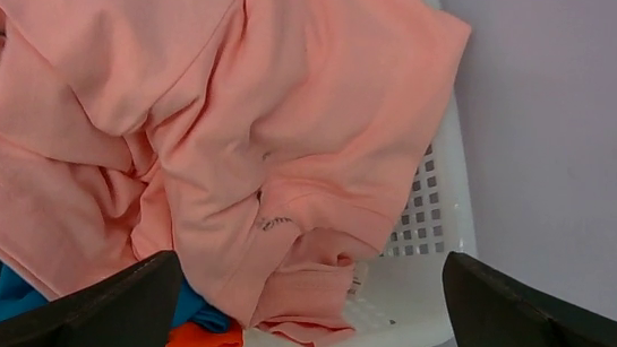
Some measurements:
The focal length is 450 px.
Operator: Would the white lattice basket located at (427, 303) have to move rightward in the picture to reach its centre?
Robot: No.
Operator: Which of the image's two halves, left or right, should you print if you want the part of the bright blue t-shirt located at (8, 295) out of the print?
Robot: Right.
Operator: If a pan meant to centre the white lattice basket located at (427, 303) went the right way but far too far, which edge of the view would the white lattice basket located at (427, 303) drift toward, left or right?
Robot: Left.
